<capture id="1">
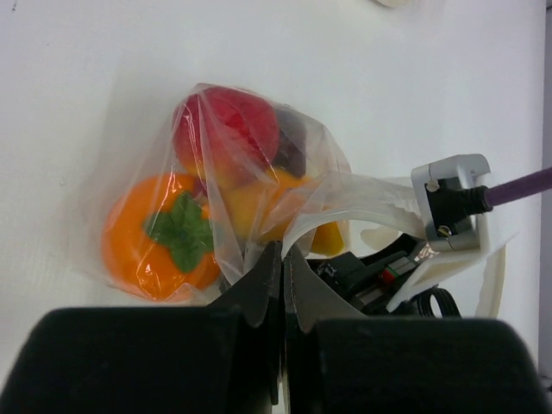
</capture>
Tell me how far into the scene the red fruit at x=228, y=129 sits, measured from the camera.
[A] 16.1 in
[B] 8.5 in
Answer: [B]
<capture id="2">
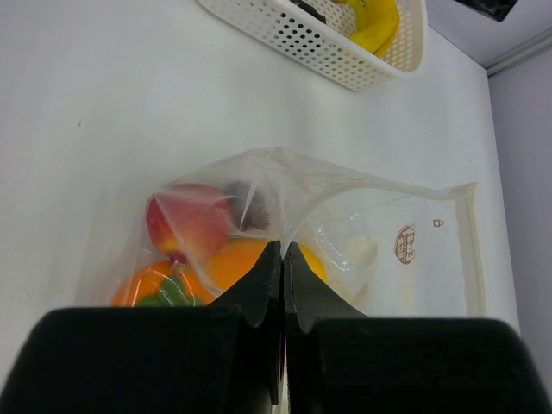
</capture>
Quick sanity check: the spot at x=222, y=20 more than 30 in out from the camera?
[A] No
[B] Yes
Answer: [A]
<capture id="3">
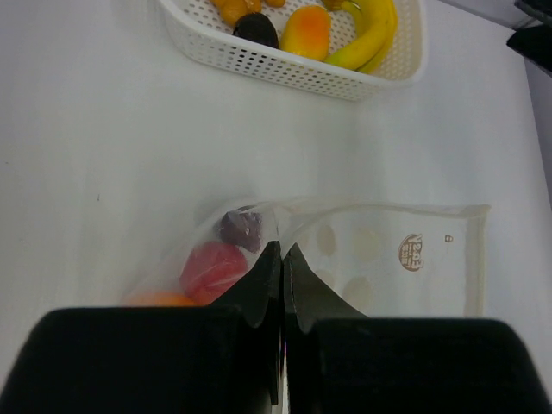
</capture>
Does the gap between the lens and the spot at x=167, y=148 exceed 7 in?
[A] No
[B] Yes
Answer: [B]
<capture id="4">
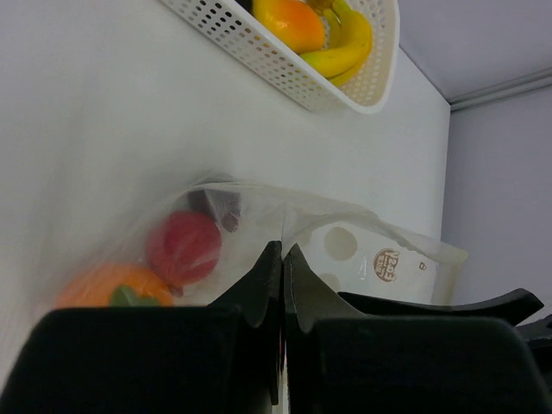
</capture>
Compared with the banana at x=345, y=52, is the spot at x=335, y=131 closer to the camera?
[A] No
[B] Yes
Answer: [A]
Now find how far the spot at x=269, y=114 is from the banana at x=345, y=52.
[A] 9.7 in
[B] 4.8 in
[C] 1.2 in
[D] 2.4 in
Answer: [B]
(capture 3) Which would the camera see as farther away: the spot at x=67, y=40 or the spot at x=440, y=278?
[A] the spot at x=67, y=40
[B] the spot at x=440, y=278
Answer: [B]
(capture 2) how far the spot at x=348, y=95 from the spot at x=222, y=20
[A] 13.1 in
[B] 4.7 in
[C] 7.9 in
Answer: [C]
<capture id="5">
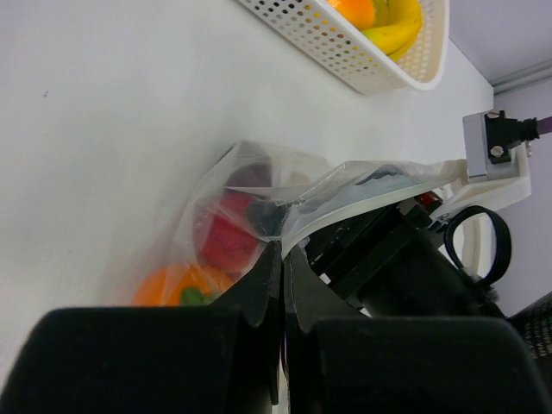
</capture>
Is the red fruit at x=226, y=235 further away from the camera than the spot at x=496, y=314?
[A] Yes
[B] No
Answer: [A]
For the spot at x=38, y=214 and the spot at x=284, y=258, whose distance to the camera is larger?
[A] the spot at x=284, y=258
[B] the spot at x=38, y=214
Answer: [B]
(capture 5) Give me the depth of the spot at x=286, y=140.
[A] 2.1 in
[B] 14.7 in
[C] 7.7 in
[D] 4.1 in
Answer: [B]
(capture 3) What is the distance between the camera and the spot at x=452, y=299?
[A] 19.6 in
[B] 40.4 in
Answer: [A]
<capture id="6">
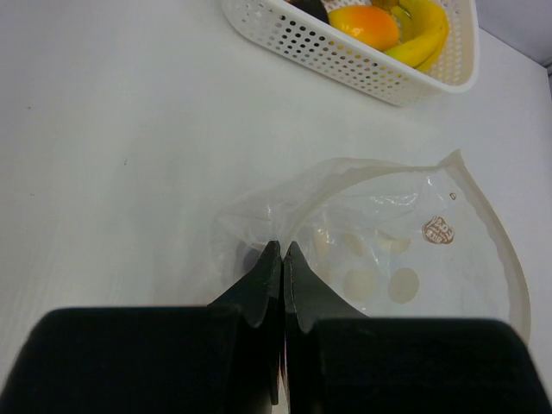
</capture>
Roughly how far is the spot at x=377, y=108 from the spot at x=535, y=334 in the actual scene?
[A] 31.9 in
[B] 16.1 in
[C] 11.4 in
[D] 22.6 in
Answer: [B]
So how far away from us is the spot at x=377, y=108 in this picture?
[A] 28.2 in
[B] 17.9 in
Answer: [B]
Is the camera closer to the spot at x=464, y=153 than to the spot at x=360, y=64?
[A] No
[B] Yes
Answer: [A]
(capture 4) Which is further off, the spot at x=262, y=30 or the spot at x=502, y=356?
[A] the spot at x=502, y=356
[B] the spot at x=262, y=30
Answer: [B]
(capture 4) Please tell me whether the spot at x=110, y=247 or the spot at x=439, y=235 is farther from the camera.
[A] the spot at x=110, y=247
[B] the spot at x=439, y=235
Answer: [B]
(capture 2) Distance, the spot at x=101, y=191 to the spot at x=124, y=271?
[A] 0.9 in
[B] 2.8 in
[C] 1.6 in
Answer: [B]
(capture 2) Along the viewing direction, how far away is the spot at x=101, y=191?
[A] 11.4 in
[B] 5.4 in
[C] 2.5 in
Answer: [A]
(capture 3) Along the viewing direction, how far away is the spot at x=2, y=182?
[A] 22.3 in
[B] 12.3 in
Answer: [B]
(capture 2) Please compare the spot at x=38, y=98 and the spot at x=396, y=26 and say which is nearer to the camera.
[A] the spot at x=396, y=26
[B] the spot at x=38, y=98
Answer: [B]
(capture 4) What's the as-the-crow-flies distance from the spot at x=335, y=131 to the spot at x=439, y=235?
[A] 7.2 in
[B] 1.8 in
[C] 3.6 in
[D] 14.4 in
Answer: [D]
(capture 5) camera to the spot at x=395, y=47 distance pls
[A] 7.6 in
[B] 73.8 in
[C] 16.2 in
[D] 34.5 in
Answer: [C]
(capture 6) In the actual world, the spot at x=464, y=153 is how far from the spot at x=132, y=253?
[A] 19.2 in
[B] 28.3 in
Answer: [A]
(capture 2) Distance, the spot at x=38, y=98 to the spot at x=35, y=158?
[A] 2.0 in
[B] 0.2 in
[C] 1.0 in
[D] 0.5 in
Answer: [A]
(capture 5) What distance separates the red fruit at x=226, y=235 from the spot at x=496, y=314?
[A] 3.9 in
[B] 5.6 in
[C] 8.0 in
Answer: [C]
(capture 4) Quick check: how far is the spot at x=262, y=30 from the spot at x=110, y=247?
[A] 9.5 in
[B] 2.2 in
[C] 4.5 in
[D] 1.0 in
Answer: [A]
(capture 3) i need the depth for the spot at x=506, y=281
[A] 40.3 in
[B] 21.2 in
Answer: [B]
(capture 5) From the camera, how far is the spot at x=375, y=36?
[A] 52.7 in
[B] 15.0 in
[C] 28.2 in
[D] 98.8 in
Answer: [B]
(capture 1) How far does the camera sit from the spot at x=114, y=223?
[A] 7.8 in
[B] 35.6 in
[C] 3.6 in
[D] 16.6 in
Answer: [A]
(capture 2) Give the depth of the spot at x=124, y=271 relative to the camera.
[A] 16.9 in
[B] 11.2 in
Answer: [B]
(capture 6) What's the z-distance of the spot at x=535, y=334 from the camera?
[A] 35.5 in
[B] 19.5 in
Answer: [B]
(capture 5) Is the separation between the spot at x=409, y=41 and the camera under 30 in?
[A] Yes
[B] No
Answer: [A]
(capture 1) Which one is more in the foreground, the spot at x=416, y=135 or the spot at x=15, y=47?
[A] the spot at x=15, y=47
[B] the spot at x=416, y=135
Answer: [A]
